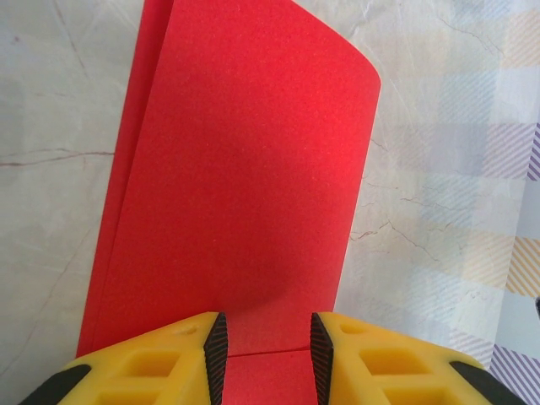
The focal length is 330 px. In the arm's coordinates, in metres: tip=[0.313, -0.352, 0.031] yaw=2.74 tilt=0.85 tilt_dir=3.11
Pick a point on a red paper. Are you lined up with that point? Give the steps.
Red paper: pixel (234, 221)
Where the gripper would land if lowered vertically: (236, 313)
Gap right in the image ≈ 0.000 m
Gap up in the image ≈ 0.029 m
Image right, in the arm's axes = (cos(yaw), sin(yaw)) = (cos(2.74), sin(2.74)) = (-0.920, 0.391)
Image up, in the arm's axes = (-sin(yaw), cos(yaw)) = (-0.391, -0.920)
Move = gap right × image right + gap up × image up = 0.000 × (-0.920, 0.391) + 0.029 × (-0.391, -0.920) = (-0.011, -0.027) m
New position = tip + move = (0.313, -0.352) + (-0.011, -0.027) = (0.302, -0.379) m
Distance to move = √((-0.011)² + (-0.027)²) = 0.029 m
Lined up (within 0.02 m)? 0.029 ≥ 0.02, so no
